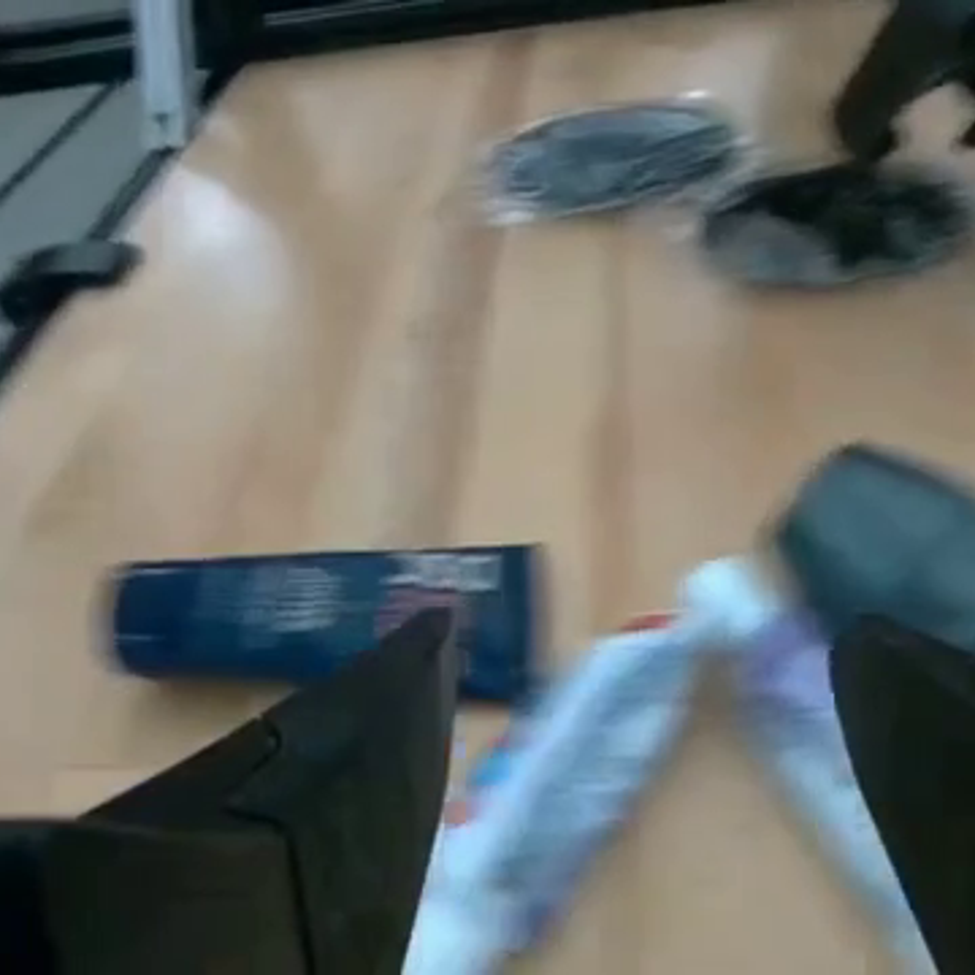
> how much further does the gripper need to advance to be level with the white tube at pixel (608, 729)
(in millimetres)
about 64 mm
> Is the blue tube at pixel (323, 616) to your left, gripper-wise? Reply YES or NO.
YES
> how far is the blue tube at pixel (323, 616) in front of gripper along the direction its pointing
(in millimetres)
about 93 mm
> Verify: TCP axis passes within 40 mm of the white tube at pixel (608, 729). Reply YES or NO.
NO
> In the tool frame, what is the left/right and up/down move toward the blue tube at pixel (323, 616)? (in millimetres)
left by 67 mm, then down by 47 mm
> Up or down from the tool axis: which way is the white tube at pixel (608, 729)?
down
